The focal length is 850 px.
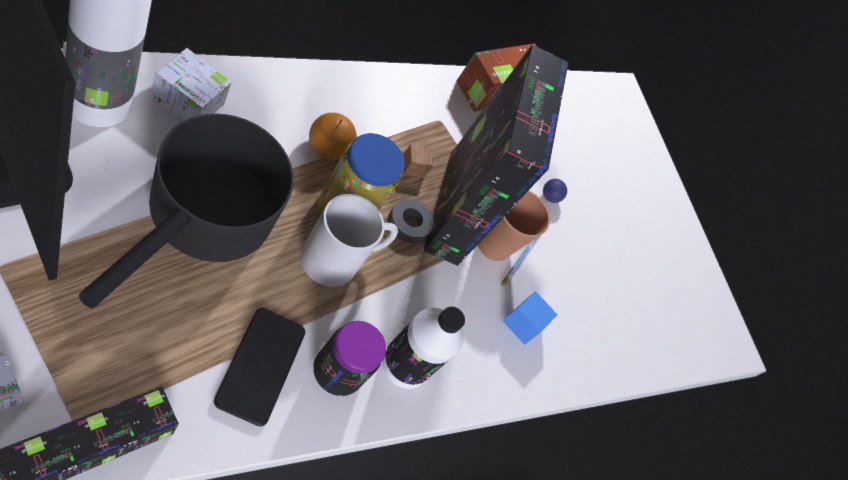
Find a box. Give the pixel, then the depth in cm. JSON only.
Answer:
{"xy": [499, 156], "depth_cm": 104.7}

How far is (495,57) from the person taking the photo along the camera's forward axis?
4.542ft

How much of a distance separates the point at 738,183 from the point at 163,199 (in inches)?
100.96

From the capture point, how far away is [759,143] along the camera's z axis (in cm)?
328.6

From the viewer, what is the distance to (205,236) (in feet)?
3.403

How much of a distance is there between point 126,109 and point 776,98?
3.018 meters

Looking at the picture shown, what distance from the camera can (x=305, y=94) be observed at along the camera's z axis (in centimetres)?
128.9

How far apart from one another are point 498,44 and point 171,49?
3.729 feet

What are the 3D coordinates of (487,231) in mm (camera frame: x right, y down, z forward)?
(87, -12, 1162)

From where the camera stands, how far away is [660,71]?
10.686ft

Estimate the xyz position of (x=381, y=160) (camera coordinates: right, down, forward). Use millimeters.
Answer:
(-55, -104, 1103)

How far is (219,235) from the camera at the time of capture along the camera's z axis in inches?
40.69

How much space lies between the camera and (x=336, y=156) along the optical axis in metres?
1.216

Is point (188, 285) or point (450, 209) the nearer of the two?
point (188, 285)

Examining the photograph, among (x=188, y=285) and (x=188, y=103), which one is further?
(x=188, y=103)

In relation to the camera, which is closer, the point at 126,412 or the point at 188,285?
the point at 126,412

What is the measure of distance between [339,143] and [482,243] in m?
0.259

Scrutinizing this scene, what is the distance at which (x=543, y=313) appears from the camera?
1208 mm
